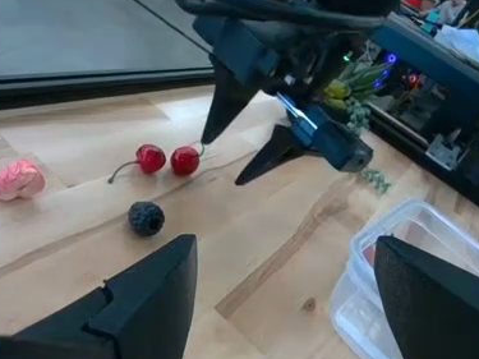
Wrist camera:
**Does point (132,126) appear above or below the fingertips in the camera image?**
above

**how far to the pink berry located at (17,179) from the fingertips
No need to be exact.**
212 mm

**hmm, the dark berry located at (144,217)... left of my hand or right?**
left

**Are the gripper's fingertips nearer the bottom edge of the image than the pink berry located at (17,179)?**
yes

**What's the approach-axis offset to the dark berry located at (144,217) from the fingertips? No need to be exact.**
157 mm

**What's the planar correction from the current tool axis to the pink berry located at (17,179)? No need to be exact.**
left 155 mm; down 31 mm

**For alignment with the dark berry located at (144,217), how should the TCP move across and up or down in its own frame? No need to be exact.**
left 82 mm; down 64 mm

